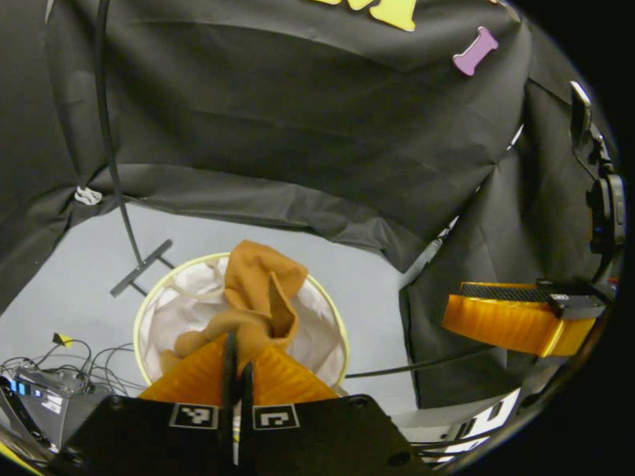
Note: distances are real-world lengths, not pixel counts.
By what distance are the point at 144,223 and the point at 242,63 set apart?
31.62 inches

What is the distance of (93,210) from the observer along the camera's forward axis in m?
0.779

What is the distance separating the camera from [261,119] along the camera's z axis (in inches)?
25.70

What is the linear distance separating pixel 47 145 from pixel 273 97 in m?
0.763

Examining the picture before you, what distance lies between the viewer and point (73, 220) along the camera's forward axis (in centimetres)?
72.5

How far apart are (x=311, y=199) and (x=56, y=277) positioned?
110.3 centimetres

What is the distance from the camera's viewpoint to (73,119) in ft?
1.500

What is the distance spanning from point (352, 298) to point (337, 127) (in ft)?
2.414

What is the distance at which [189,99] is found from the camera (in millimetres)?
548

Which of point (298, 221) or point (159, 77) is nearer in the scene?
point (159, 77)

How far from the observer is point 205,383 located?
8.7 centimetres

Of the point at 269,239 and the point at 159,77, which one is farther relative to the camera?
the point at 269,239

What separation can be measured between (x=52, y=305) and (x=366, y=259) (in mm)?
1347

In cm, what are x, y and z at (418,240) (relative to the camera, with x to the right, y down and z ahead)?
(46.7, 1.5, 113.1)

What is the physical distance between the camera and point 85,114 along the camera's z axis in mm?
475

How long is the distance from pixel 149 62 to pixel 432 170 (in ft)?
3.231

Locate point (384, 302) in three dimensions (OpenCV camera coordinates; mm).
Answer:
(308, 316, 1098)

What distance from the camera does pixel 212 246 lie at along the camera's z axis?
963 mm

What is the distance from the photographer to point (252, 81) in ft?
1.779

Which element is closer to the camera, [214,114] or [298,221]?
[214,114]

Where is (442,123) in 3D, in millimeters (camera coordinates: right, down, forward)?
(443, -404, 705)
